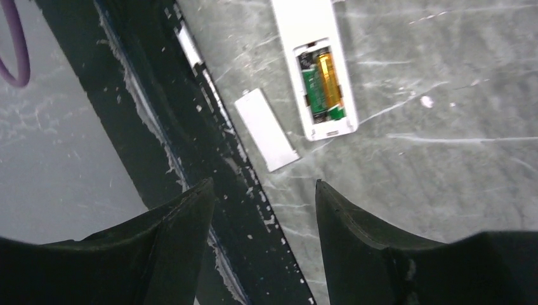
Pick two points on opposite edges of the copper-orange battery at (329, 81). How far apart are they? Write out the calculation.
Physical size ≈ 4.4 cm
Edge pixels: (322, 50), (338, 119)
Size in the image = √((338 - 322)² + (119 - 50)²) = 71 px
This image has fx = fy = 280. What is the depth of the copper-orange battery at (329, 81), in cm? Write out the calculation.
Distance = focal length × physical size / size in the image = 280 × 4.4 / 71 = 17.4 cm
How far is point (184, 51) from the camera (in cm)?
21.5
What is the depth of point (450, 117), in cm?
17.8
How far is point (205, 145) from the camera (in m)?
0.23
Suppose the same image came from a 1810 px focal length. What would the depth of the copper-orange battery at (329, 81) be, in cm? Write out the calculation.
Distance = focal length × physical size / size in the image = 1810 × 4.4 / 71 = 112.2 cm
